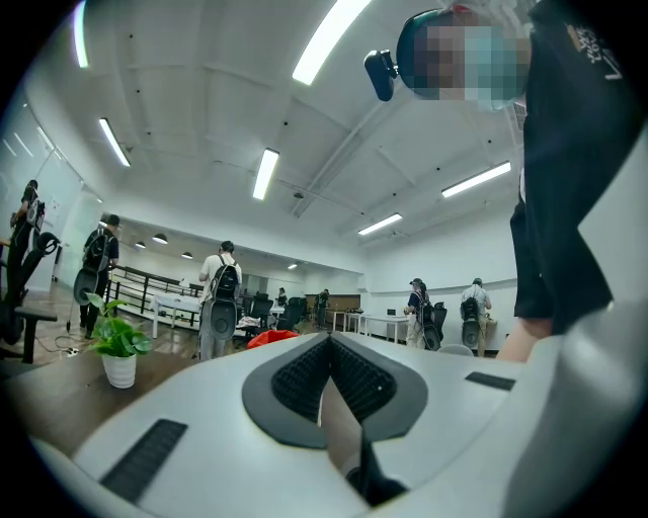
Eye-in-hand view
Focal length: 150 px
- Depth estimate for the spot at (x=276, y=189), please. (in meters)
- 3.39 m
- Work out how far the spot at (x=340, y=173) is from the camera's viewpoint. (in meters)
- 2.80 m
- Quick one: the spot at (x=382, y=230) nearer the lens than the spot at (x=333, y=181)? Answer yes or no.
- no
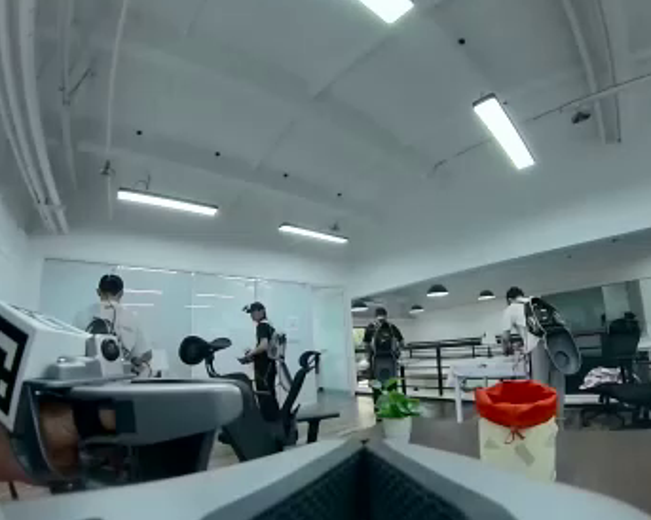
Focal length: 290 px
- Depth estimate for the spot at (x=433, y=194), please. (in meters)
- 4.78 m
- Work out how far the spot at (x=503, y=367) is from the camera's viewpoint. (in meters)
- 2.53 m
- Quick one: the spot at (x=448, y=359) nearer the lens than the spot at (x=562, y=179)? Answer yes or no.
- no
